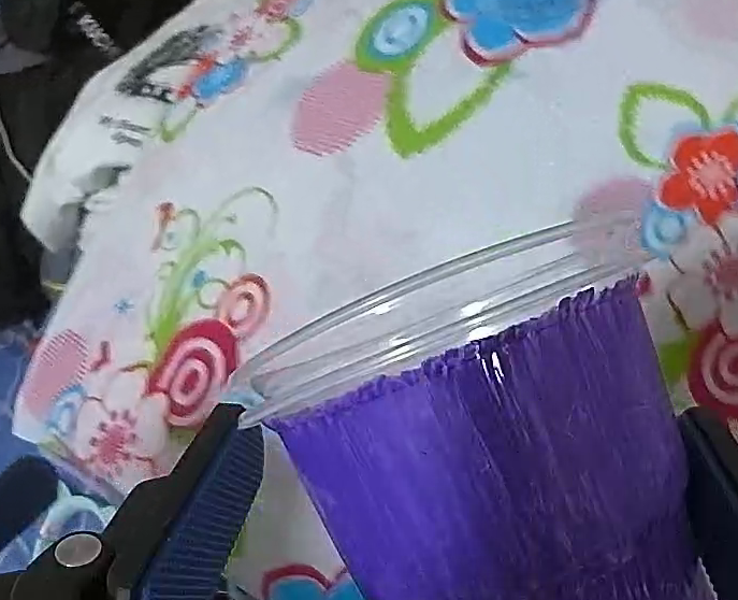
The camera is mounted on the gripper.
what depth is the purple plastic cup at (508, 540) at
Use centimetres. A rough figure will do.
8 centimetres
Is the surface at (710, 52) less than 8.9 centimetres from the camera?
No
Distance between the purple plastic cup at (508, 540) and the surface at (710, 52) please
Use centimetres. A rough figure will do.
22 centimetres
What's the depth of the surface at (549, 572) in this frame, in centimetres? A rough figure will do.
8 centimetres
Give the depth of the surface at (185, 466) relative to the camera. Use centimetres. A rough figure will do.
10 centimetres
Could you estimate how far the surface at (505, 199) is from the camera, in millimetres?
242 millimetres
